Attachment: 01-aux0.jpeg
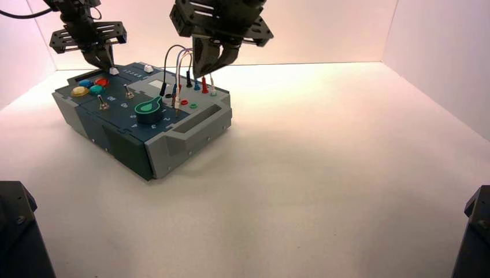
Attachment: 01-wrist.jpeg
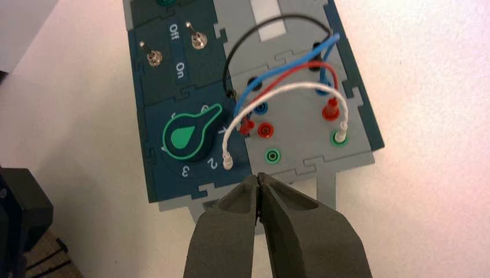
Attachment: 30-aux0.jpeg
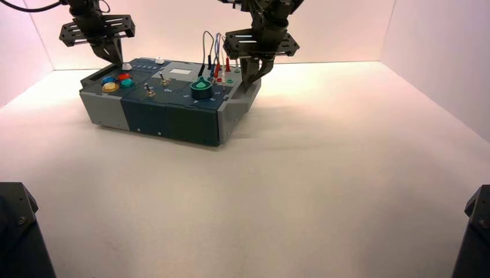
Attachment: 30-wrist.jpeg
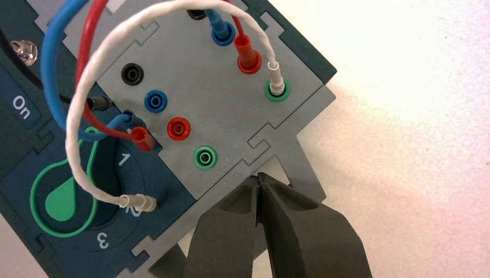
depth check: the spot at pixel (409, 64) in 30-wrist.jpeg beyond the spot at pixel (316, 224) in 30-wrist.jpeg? Yes
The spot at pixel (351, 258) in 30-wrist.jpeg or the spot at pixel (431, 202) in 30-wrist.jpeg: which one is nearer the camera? spot at pixel (351, 258) in 30-wrist.jpeg
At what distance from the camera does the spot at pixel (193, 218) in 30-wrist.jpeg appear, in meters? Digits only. 0.154
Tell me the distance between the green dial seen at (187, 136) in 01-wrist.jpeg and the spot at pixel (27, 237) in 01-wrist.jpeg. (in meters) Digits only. 0.210
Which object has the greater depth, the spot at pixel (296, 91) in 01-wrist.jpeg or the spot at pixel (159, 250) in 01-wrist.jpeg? spot at pixel (159, 250) in 01-wrist.jpeg
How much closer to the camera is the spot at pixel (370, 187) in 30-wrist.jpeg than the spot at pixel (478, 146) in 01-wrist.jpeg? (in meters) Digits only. 0.038
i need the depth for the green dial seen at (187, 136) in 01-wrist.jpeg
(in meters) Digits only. 0.236
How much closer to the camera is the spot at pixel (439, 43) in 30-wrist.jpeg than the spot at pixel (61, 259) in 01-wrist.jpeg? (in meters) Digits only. 0.167
